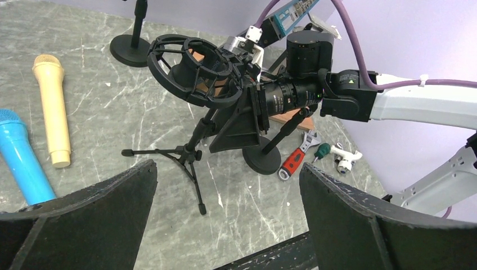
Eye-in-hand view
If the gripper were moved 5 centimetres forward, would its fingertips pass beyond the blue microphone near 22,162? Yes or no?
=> No.
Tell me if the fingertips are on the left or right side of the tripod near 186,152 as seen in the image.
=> Right.
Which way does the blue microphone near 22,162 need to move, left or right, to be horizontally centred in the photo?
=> Right.
